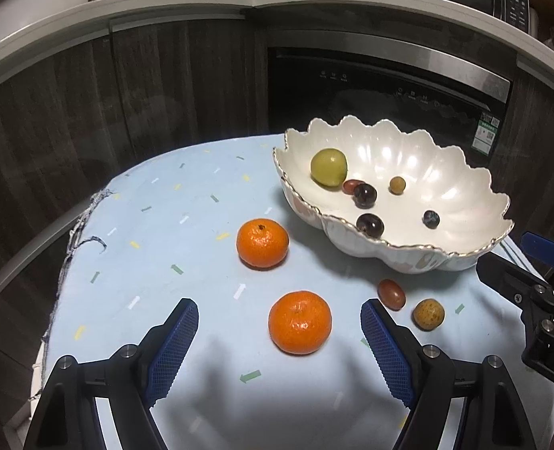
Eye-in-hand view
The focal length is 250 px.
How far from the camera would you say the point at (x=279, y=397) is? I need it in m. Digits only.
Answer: 0.134
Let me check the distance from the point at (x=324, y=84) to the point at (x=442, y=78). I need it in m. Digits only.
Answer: 0.282
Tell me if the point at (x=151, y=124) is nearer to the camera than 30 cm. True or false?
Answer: false
